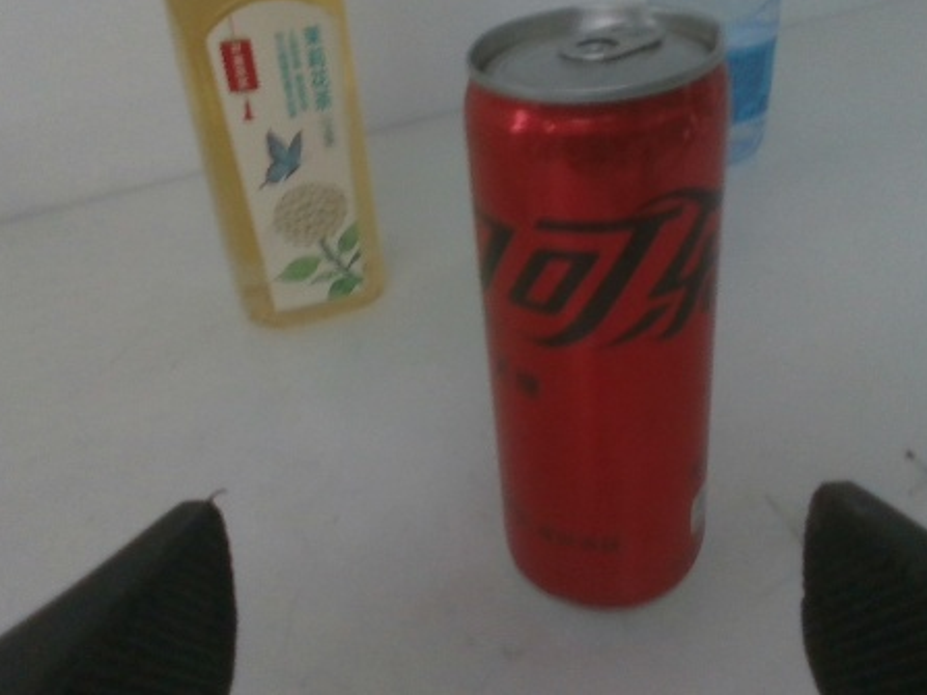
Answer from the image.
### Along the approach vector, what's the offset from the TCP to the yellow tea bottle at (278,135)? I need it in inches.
9.6 inches.

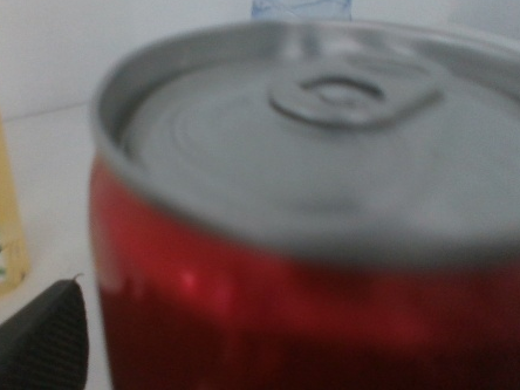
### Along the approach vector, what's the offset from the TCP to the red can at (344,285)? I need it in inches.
5.0 inches.

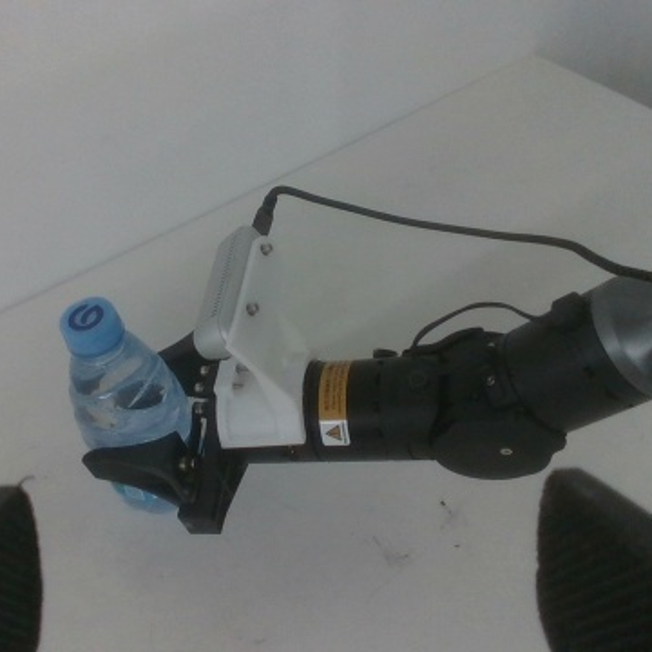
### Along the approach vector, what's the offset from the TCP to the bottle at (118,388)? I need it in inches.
12.0 inches.

